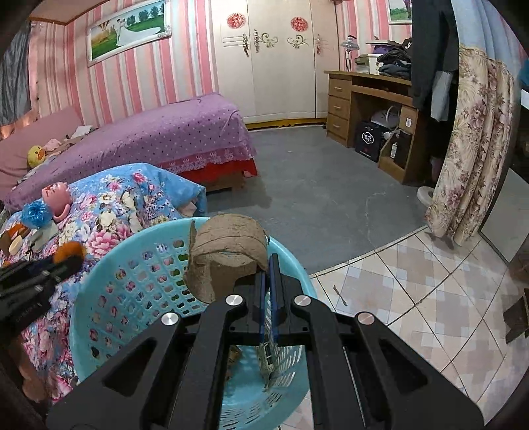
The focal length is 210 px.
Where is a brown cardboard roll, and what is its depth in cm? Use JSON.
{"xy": [224, 254], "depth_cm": 10.4}
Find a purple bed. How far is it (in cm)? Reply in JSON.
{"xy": [165, 139], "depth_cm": 89.4}
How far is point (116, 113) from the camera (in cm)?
215.0
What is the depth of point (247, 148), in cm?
100.3
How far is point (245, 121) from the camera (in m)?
2.283
